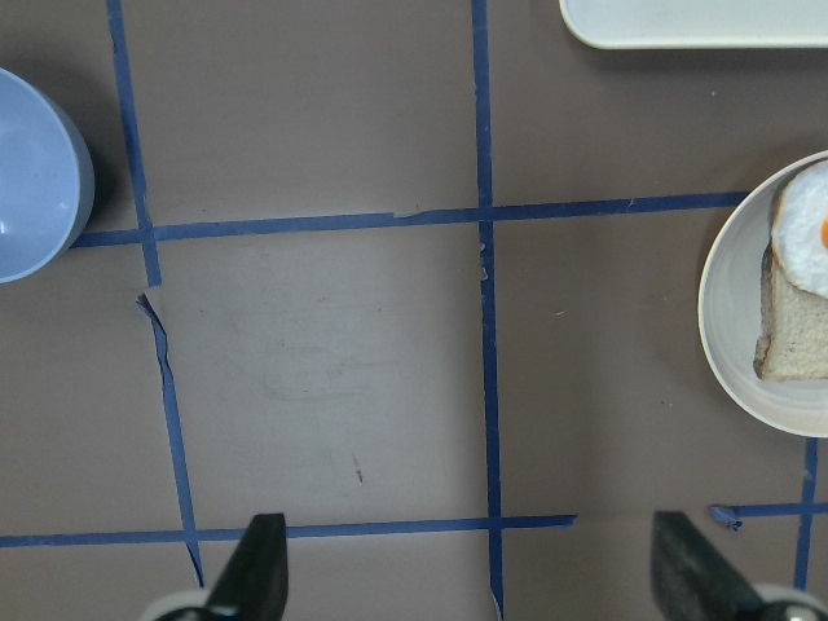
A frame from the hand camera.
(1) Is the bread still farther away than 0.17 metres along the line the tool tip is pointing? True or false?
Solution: True
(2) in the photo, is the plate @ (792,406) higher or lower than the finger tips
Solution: Higher
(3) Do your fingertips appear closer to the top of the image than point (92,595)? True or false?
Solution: True
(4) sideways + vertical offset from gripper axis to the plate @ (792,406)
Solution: 0.257 metres right and 0.041 metres down
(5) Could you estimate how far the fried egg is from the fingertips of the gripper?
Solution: Around 0.351 metres
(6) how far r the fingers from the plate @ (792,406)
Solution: Around 0.377 metres
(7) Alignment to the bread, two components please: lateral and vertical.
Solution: 0.246 metres right and 0.004 metres up
